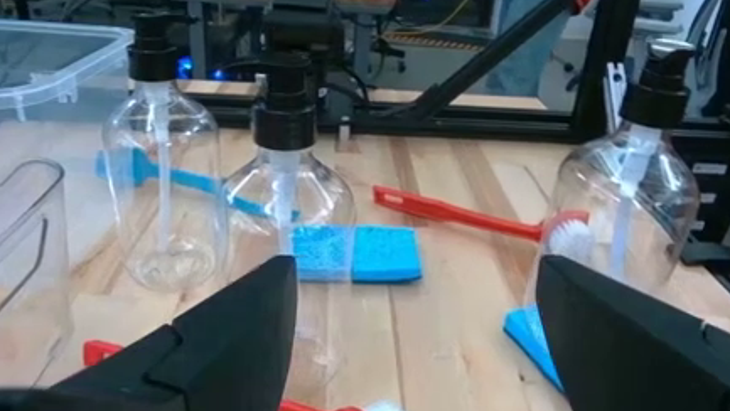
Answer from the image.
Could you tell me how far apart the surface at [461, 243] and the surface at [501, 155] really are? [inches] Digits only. 8
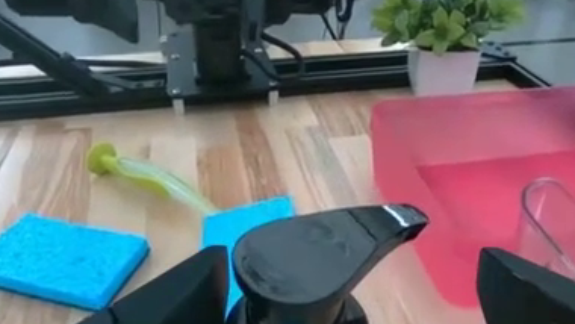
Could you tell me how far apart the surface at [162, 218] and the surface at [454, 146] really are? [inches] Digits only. 11
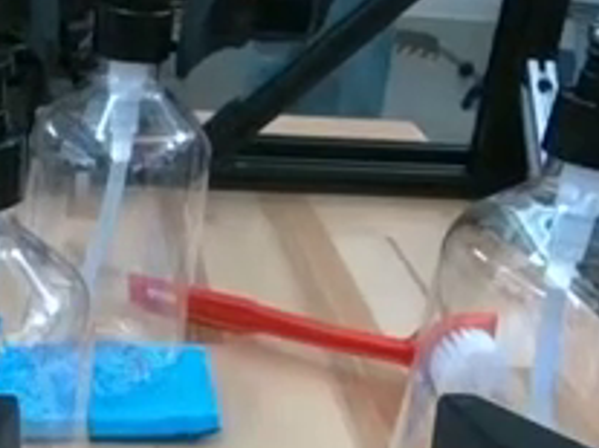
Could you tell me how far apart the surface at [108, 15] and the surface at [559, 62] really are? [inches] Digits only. 17
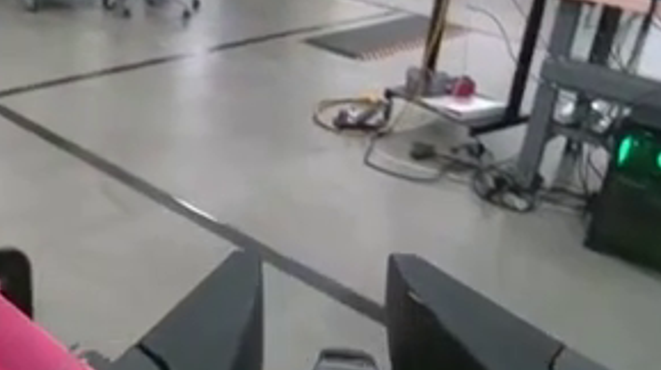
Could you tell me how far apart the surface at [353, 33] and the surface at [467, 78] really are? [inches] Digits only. 61
